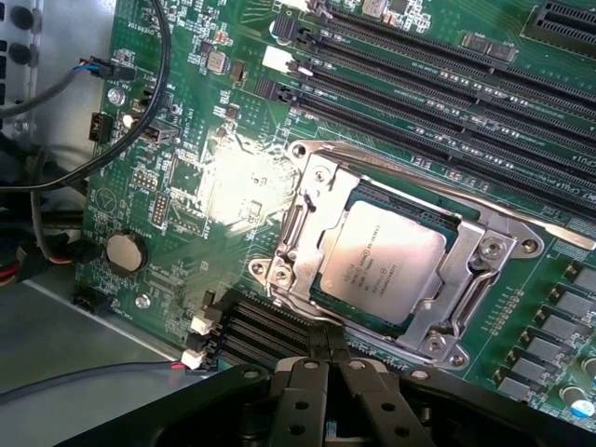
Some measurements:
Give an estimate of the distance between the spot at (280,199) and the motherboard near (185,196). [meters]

0.045m.

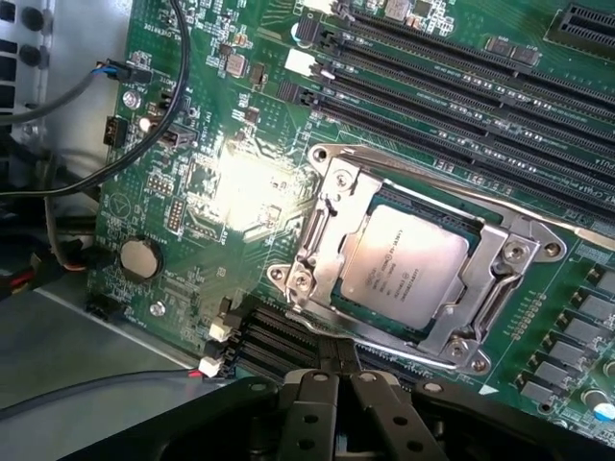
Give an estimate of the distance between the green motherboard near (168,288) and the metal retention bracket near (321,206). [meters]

0.091m.

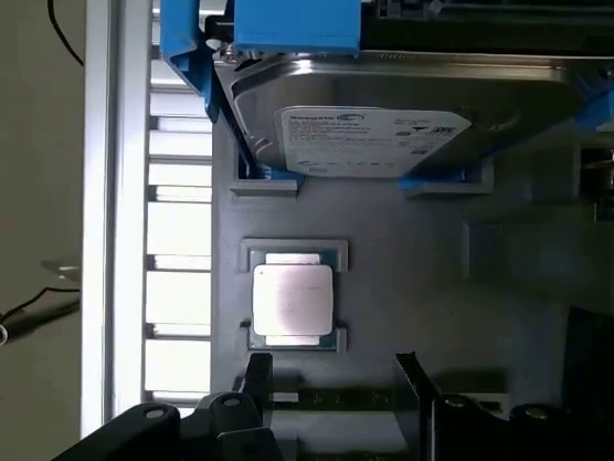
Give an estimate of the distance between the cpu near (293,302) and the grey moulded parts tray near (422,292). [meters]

0.073m.

